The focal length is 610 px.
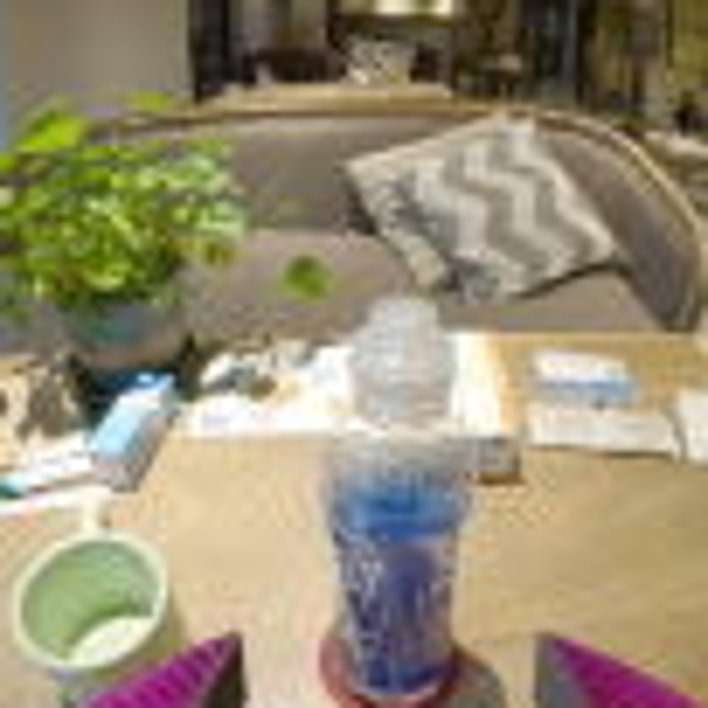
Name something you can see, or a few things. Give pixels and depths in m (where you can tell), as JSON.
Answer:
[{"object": "small dark coaster", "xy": [350, 697], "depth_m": 0.324}, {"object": "patterned cushion", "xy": [496, 204], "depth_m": 1.271}, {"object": "green bowl", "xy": [93, 607], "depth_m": 0.352}, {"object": "wooden counter", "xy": [655, 579], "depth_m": 0.384}, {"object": "leafy potted plant", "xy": [100, 232], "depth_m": 0.492}, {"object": "clear water bottle", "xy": [399, 531]}]

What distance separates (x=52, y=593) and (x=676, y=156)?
374.9 cm

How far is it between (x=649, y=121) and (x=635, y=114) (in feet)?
6.560

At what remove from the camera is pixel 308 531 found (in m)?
0.445

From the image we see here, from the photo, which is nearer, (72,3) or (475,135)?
(475,135)

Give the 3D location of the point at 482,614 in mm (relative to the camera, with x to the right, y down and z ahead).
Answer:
(85, 173, 374)

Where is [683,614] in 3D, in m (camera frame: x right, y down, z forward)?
(0.234, 0.181, 0.355)

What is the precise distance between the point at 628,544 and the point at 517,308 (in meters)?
0.847

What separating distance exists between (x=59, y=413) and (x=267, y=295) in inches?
28.87

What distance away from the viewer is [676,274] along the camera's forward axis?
1120 millimetres

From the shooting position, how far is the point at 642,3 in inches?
195.99

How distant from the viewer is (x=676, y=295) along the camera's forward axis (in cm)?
111.6

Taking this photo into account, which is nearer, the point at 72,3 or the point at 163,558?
the point at 163,558

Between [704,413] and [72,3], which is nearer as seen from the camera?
[704,413]

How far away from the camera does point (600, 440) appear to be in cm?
51.8

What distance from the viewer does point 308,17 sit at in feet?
17.521

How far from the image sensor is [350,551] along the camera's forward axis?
10.01 inches

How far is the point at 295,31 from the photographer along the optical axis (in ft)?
17.509
